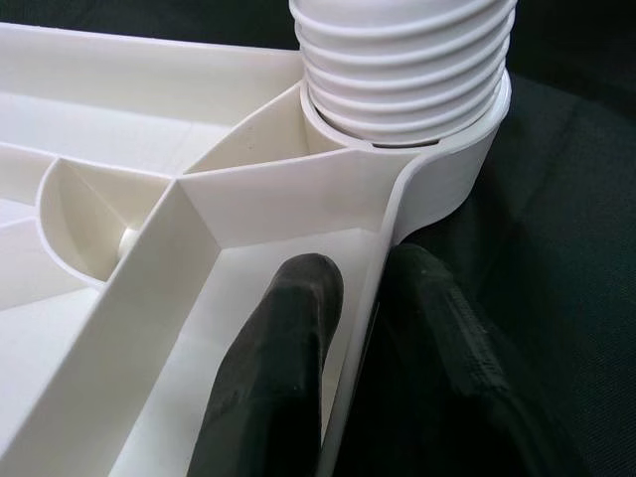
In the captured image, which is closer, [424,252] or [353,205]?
[424,252]

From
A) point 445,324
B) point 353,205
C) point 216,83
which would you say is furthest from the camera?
point 216,83

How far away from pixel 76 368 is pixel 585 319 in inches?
5.00

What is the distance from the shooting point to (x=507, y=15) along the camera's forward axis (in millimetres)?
81

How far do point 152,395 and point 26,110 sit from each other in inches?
6.98

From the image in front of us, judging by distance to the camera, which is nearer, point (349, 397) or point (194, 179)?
point (349, 397)

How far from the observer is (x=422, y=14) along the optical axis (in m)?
0.077

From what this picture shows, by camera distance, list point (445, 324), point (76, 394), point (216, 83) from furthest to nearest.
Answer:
point (216, 83) > point (76, 394) > point (445, 324)

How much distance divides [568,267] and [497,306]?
0.024 m

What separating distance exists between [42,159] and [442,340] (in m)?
0.148

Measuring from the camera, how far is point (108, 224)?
5.61 inches

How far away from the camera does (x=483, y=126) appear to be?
0.346 feet

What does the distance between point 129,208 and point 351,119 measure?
8.6cm

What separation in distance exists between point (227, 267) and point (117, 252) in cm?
4.0

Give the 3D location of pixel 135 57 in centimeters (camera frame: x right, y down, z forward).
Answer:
(-8.3, -7.9, 17.1)

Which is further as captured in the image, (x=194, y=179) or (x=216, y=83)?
(x=216, y=83)

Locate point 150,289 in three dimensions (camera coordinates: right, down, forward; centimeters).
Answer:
(-5.2, 1.5, 11.6)

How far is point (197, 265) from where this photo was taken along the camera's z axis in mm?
136

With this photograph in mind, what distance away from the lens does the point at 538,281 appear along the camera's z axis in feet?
0.361

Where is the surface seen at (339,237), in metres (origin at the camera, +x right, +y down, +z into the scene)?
(0.004, 0.000, 0.134)

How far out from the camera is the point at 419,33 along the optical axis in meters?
0.080

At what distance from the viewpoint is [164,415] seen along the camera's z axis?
4.66 inches

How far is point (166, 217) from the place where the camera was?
0.384 ft
